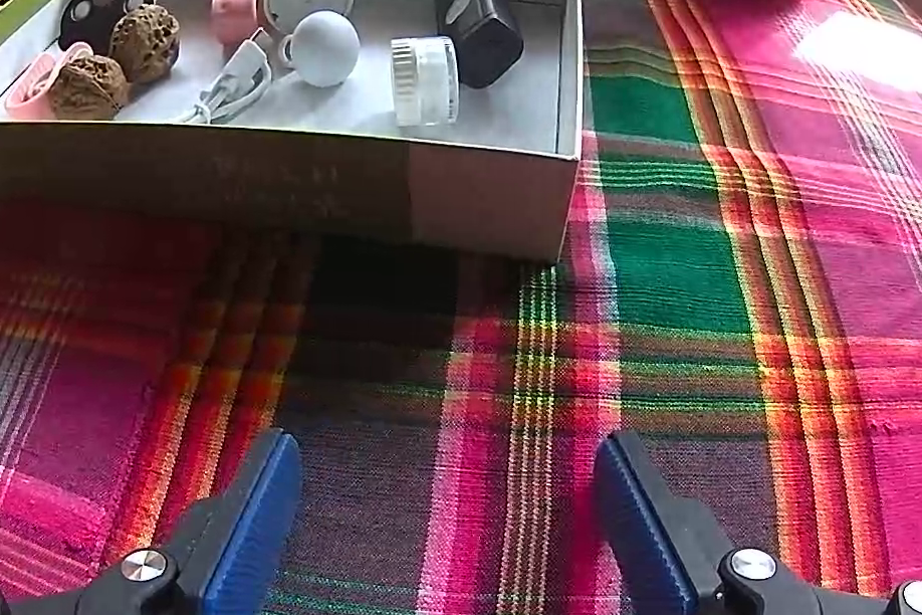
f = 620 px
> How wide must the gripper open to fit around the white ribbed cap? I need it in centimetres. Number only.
1.9
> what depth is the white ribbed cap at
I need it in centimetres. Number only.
16.9
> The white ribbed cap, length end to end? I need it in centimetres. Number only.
2.6
